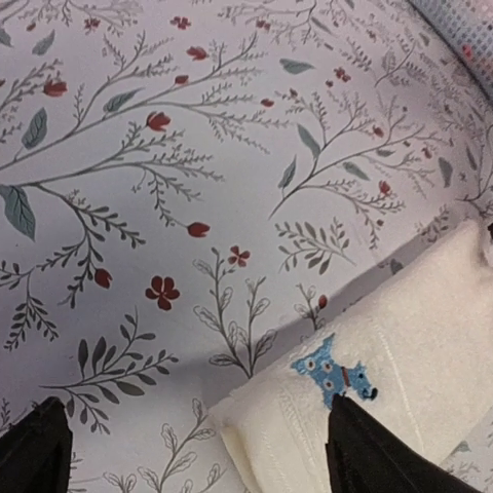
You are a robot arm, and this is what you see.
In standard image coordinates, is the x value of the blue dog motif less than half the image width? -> no
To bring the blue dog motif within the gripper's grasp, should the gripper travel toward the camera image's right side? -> yes
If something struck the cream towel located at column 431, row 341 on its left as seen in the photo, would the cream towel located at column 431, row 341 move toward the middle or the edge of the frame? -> the edge
